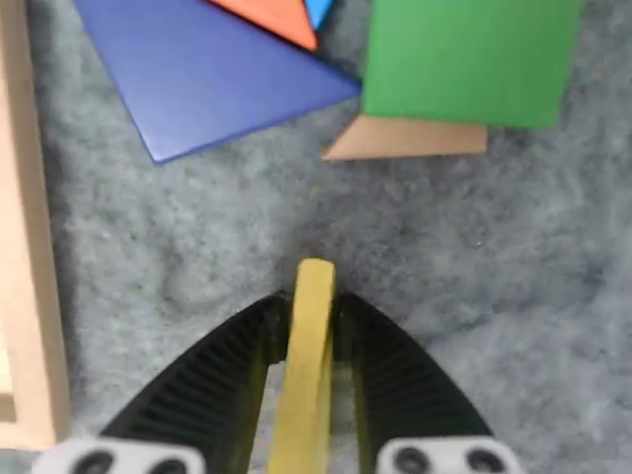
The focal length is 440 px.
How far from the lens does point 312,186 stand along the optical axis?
0.107m

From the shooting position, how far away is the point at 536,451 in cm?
13.9

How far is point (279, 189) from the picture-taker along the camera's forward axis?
0.107m

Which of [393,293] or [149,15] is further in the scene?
[393,293]

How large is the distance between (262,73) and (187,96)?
0.016 metres

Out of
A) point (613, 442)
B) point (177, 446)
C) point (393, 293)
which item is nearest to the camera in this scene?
point (177, 446)

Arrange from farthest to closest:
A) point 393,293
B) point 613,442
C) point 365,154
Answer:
point 613,442 > point 393,293 > point 365,154

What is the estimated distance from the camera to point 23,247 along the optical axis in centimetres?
10.2

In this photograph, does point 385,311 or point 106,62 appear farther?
point 385,311

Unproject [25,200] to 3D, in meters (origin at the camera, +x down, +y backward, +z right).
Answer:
(-0.008, -0.100, -0.067)

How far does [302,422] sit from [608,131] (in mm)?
96

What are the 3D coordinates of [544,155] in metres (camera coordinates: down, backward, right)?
(-0.019, -0.103, 0.050)

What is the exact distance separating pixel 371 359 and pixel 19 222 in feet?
0.276

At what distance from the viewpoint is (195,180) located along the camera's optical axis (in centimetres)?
10.6

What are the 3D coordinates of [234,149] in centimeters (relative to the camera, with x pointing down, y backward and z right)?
(-2.0, -10.4, -2.1)

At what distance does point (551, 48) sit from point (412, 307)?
2.69 inches

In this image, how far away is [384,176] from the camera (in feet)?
0.347

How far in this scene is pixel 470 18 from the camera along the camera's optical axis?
0.252ft

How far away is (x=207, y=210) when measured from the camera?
0.360ft

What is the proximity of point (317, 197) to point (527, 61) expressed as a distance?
0.052m

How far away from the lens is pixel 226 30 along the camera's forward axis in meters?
0.085

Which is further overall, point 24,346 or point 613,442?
point 613,442

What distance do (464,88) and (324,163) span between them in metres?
0.036
